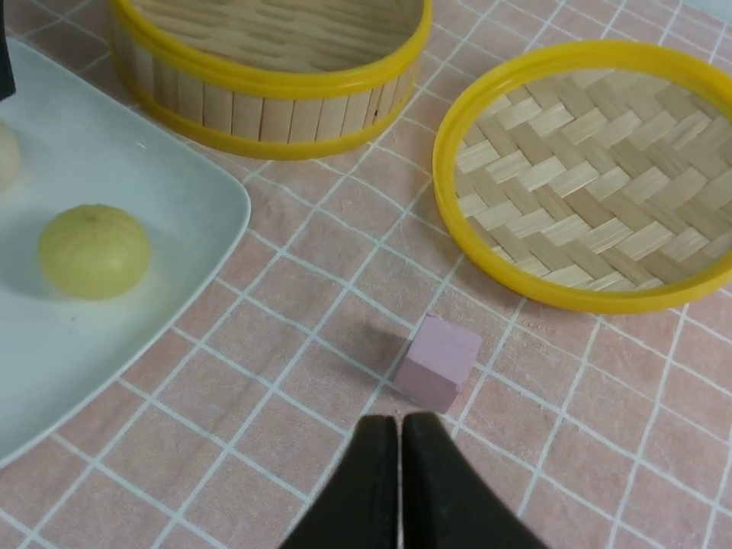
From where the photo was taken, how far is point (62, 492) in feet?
1.07

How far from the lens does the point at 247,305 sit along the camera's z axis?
1.327 ft

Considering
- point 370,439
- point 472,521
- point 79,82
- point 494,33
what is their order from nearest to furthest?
point 472,521 → point 370,439 → point 79,82 → point 494,33

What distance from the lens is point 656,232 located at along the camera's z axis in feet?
1.49

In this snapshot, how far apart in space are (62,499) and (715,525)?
341 mm

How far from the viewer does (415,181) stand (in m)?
0.49

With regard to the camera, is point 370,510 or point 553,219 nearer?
point 370,510

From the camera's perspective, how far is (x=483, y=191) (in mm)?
486

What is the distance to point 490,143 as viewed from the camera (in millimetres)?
508

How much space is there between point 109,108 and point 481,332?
0.912 ft

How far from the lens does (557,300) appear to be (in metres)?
0.42

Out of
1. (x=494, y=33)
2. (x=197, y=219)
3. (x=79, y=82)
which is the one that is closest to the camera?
(x=197, y=219)

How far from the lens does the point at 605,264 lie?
44.3 centimetres

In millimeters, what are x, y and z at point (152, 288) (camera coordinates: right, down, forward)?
(-122, 8, 395)

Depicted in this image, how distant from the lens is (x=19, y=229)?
40.3cm

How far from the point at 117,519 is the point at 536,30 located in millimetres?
523

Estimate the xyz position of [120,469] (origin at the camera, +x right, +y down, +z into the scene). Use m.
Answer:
(-0.119, 0.095, 0.337)

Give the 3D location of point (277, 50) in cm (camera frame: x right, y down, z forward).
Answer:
(-6.3, -15.9, 49.7)

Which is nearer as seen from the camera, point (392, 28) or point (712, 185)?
point (712, 185)

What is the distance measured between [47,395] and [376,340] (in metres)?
0.18

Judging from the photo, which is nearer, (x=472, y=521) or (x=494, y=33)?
(x=472, y=521)

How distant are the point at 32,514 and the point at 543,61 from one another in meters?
0.45

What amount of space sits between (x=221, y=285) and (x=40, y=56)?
203 millimetres
